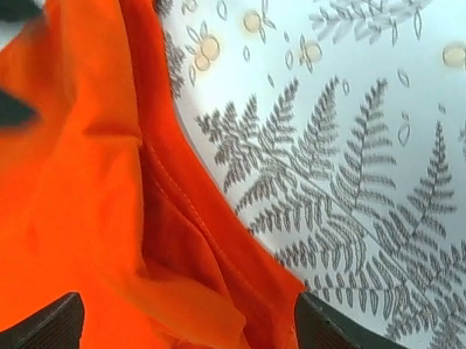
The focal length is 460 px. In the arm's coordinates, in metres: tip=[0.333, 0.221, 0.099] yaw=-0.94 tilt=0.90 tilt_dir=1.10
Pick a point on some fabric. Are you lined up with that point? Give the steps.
Fabric: at (91, 200)
Going straight down, the gripper lands at: (275, 268)
Error right in the image ≈ -0.057 m
Error up in the image ≈ 0.033 m
Image right, in the arm's axes = (cos(yaw), sin(yaw)) = (cos(-0.94), sin(-0.94)) = (0.590, -0.808)
Image up, in the arm's axes = (-sin(yaw), cos(yaw)) = (0.808, 0.590)
Move = error right · image right + error up · image up = -0.057 · (0.590, -0.808) + 0.033 · (0.808, 0.590) = (-0.007, 0.066) m
Goal = tip + move = (0.333, 0.221) + (-0.007, 0.066) = (0.326, 0.287) m
Length of the move = √((-0.007)² + 0.066²) = 0.066 m
Lined up (within 0.02 m)? 0.066 ≥ 0.02, so no
